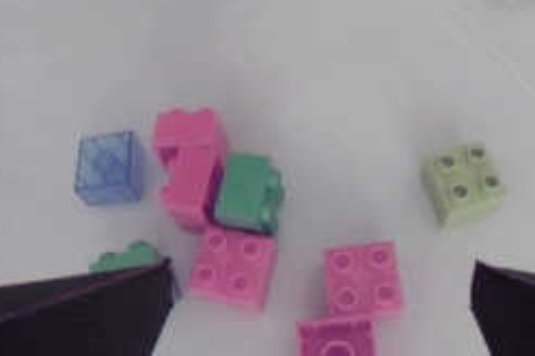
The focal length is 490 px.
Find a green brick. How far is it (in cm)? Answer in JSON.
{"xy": [464, 184], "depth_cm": 21.9}
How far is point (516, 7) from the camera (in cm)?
30.3
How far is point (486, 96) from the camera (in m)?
0.270
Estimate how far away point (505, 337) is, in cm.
8.7
